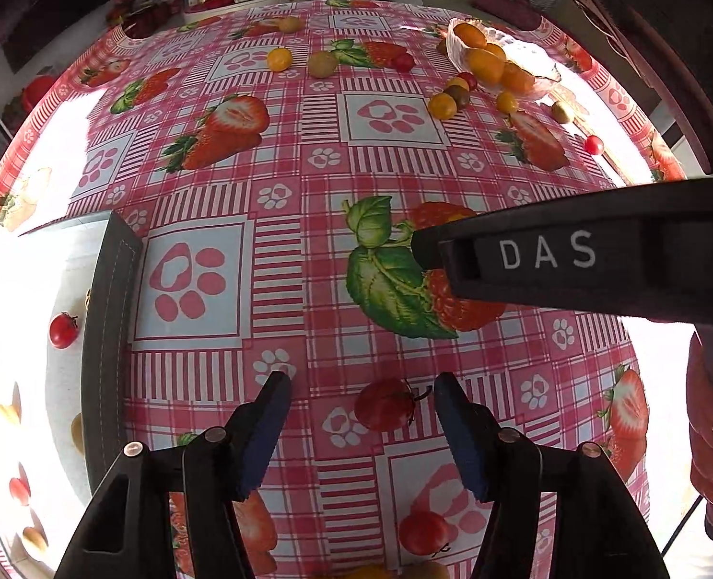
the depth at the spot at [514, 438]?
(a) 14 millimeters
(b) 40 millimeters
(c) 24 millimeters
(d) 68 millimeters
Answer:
d
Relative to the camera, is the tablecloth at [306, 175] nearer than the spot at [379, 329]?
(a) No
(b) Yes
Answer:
a
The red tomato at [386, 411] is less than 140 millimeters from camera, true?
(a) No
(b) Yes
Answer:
b
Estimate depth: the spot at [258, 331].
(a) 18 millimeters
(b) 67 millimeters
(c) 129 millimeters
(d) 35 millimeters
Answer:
c
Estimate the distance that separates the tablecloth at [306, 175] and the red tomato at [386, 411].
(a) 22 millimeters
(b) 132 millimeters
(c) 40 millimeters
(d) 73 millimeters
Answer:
b
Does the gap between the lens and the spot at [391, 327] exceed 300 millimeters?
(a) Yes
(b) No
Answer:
b
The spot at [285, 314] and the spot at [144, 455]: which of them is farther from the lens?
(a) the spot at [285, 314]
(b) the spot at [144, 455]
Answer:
a
